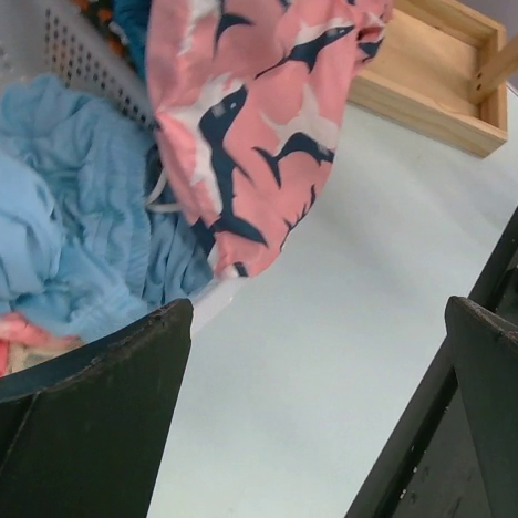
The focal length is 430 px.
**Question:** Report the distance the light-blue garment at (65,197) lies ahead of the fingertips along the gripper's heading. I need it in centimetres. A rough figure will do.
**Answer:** 19 centimetres

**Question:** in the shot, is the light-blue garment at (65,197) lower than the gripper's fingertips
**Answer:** no

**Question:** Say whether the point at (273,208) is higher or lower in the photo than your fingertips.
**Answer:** higher

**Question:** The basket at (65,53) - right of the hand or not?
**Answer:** no

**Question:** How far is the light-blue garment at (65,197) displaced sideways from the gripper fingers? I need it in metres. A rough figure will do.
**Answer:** left 0.22 metres

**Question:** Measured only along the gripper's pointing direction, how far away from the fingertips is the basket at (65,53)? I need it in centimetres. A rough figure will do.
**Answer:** 31 centimetres

